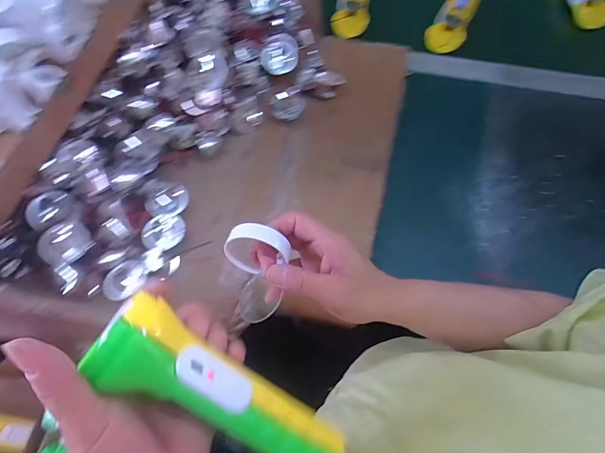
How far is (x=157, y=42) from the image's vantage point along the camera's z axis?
0.414 metres

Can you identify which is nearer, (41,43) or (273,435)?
(273,435)

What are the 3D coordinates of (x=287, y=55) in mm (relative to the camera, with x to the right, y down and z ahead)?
(-24, -257, 512)

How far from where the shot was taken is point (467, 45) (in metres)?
0.851

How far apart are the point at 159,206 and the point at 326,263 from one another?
0.269m

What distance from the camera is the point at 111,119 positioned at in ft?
1.373

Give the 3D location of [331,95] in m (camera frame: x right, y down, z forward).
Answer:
(0.045, -0.203, 0.530)

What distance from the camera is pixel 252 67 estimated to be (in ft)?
1.614

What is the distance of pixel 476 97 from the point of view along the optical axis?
19.56 inches

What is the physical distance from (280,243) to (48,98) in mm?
263

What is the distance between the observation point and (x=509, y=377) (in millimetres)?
241

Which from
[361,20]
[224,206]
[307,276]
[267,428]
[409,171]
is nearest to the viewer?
[267,428]

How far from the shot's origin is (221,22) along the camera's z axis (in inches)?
18.11

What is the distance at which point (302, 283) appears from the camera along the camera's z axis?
0.860 ft

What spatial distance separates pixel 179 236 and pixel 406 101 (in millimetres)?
464

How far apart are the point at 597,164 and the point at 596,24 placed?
0.787 ft

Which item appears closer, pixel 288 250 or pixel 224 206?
pixel 288 250

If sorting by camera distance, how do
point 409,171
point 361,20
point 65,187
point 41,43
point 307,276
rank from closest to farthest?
point 307,276 < point 41,43 < point 65,187 < point 361,20 < point 409,171

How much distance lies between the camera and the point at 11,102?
1.114 feet

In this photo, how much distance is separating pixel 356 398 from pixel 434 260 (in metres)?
0.465

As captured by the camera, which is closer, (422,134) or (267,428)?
(267,428)

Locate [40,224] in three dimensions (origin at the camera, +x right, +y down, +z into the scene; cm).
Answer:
(-29.7, -0.2, 38.3)

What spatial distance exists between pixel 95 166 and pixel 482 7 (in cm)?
87.2
